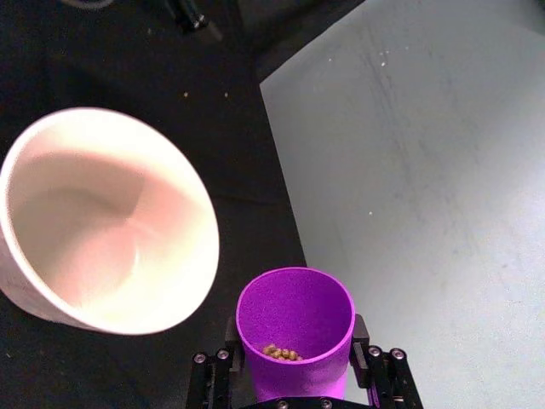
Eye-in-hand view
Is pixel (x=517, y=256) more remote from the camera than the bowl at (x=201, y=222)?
yes

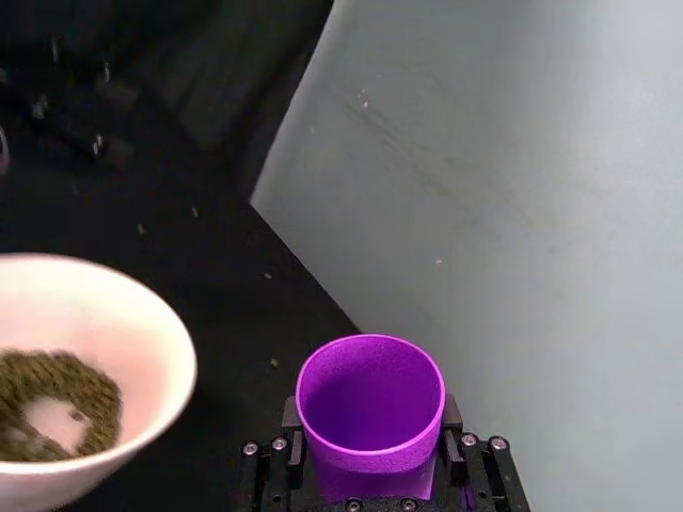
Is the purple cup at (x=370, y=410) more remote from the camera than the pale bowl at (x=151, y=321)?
no

